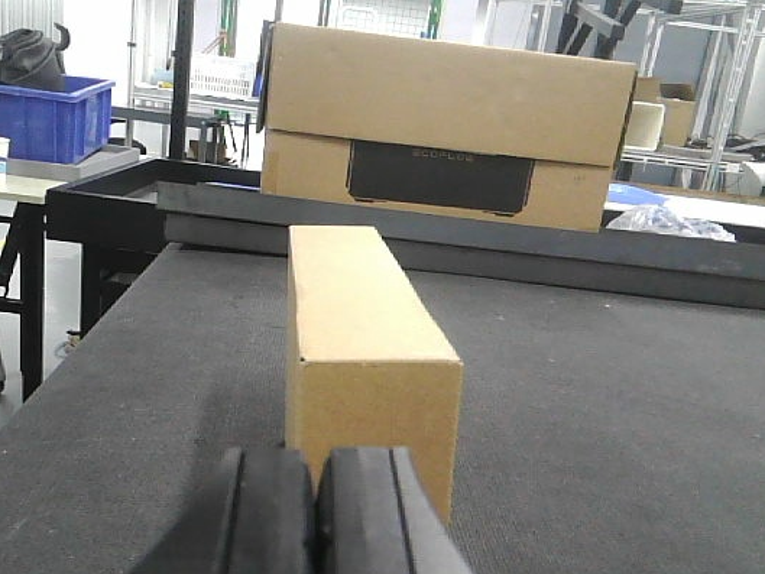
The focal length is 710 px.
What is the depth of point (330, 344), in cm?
24.1
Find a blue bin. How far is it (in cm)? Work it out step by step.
Location: (57, 127)
Endpoints: (16, 157), (21, 86)
Span in pixels = √((21 - 16)² + (157 - 86)²) = 71 px
True span ≈ 15.1 cm
Distance = focal length × true span / span in pixels = 710 × 15.1 / 71 = 151.0 cm
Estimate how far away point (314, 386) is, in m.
0.233
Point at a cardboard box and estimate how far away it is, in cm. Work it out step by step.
Location: (382, 120)
Endpoints: (265, 107), (620, 148)
Span in pixels = √((620 - 265)² + (148 - 107)²) = 357 px
True span ≈ 46.8 cm
Distance = focal length × true span / span in pixels = 710 × 46.8 / 357 = 93.1 cm
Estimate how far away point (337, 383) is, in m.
0.232
